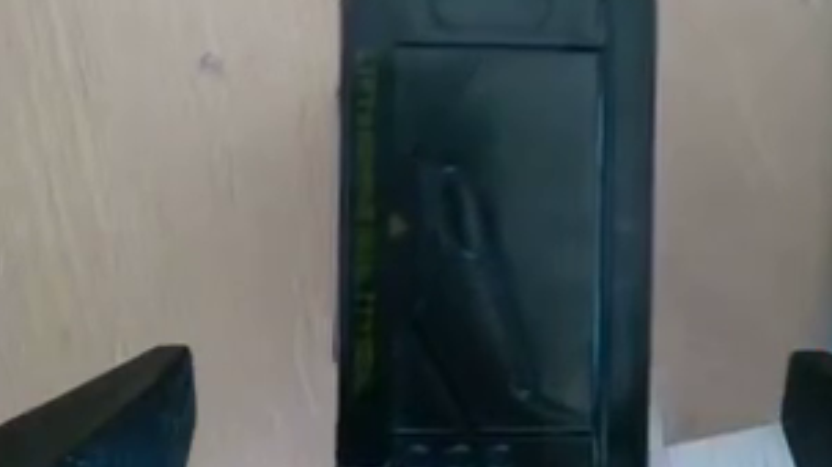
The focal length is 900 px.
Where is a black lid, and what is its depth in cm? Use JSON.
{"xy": [498, 229], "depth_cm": 8.2}
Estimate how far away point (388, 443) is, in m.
0.083
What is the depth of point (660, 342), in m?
0.169
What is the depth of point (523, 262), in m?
0.082
